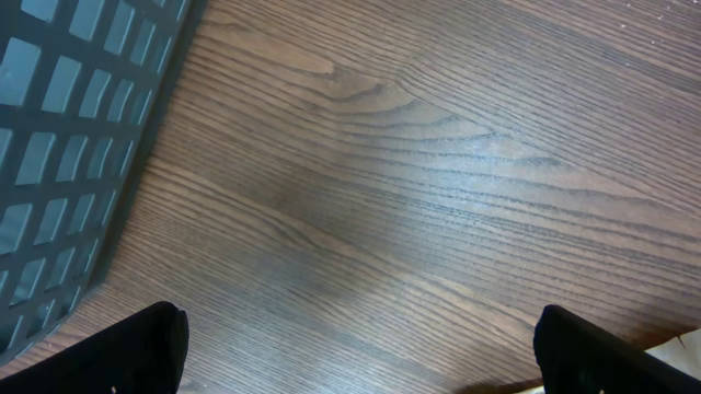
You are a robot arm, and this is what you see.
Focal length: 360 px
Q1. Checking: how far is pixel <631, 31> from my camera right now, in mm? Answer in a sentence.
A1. The distance between the camera and pixel <631, 31> comes out to 261 mm.

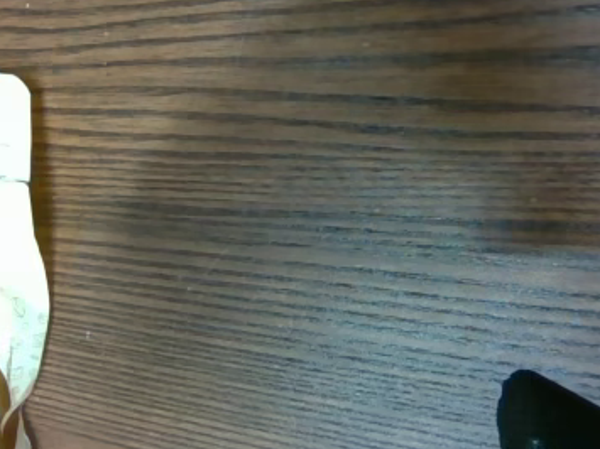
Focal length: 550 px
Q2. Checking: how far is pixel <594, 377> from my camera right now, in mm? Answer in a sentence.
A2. The distance between the camera and pixel <594, 377> comes out to 129 mm.

